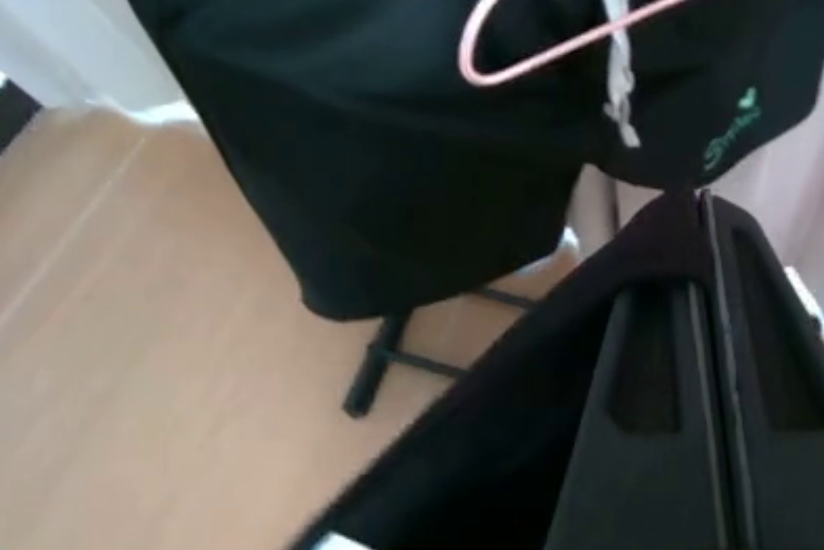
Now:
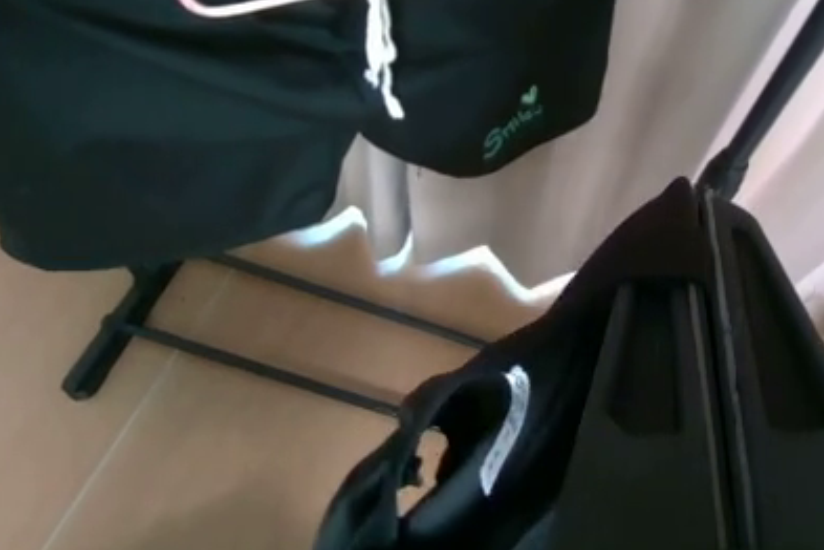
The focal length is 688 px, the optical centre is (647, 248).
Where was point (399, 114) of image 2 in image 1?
[635, 142]
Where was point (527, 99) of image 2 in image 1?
[744, 103]
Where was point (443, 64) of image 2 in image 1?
[670, 85]
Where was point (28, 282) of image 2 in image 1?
[307, 317]
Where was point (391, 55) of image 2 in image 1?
[629, 87]
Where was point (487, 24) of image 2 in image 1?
[713, 35]
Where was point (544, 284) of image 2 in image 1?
hidden
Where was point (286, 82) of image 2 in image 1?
[531, 128]
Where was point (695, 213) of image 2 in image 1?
on the gripper
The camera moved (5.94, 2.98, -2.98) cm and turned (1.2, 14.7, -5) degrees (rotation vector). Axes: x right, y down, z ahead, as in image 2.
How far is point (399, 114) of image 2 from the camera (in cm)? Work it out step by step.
Match in image 1: (635, 142)
Lens distortion: small
Without the rotation = (635, 142) rotated by (-1.2, -14.7, 5) degrees = (463, 145)
Parallax in x = 463 - 399 = 64 px
Pixels from centre = 463 - 647 = -184 px
Depth = (focal length · move right - pixels from centre · move ahead) / parallax = (688 · 5.94 - (-184) · (-2.98)) / 64 = (4086.72 - 548.32) / 64 = 3538.4 / 64 = 55.3 cm
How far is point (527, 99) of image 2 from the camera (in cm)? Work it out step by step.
Match in image 1: (744, 103)
Lens distortion: small
Without the rotation = (744, 103) rotated by (-1.2, -14.7, 5) degrees = (578, 120)
Parallax in x = 578 - 527 = 51 px
Pixels from centre = 578 - 647 = -69 px
Depth = (focal length · move right - pixels from centre · move ahead) / parallax = (688 · 5.94 - (-69) · (-2.98)) / 51 = (4086.72 - 205.62) / 51 = 3881.1 / 51 = 76.1 cm
